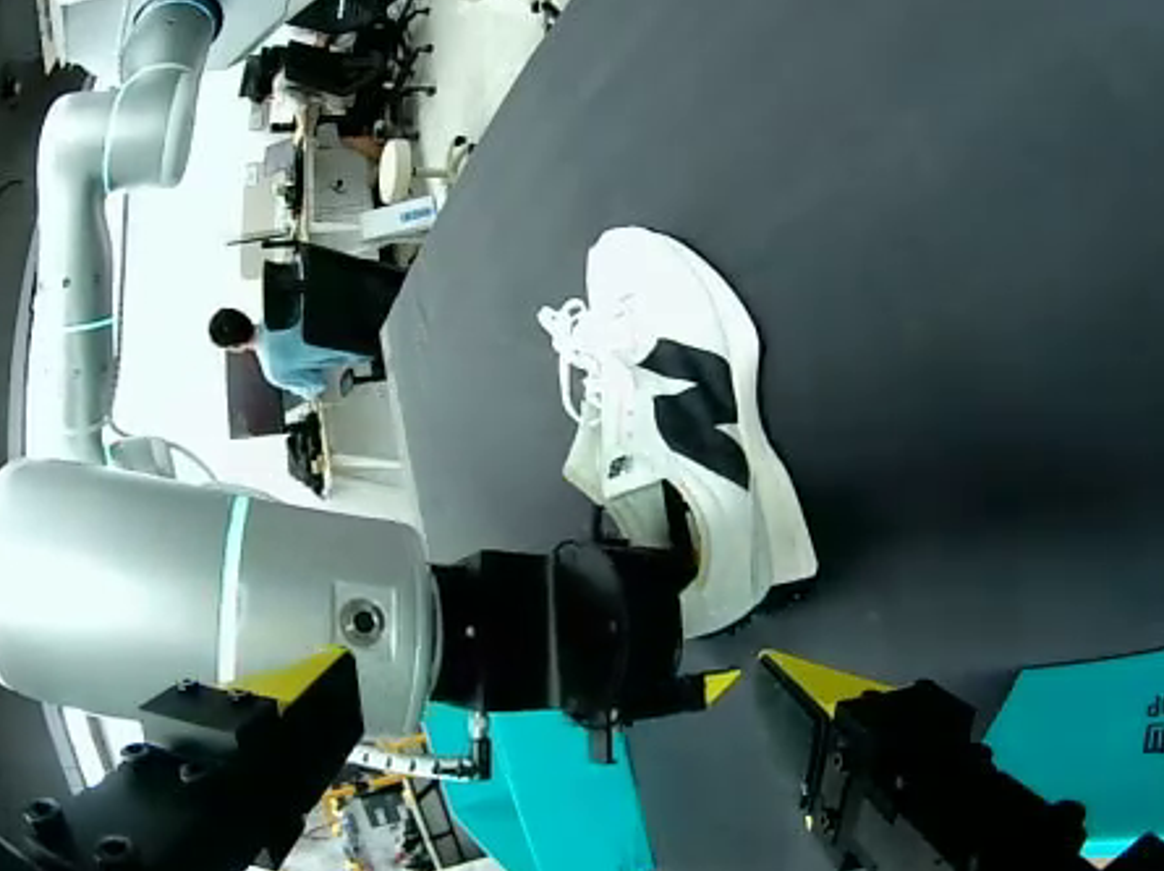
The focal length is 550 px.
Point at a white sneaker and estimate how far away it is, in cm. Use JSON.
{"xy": [657, 341], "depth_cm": 34.3}
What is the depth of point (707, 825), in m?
0.433
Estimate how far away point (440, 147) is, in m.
2.777
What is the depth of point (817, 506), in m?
0.319
